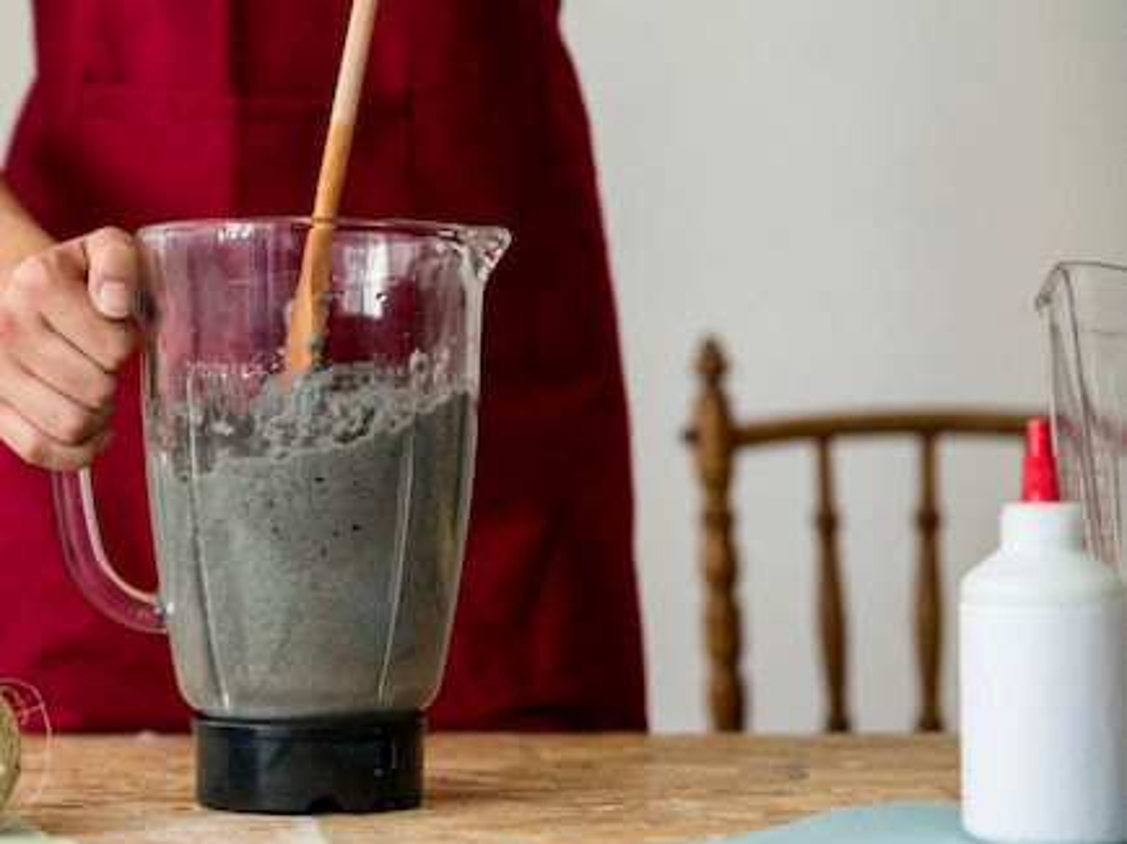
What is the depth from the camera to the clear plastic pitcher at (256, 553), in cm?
77.1
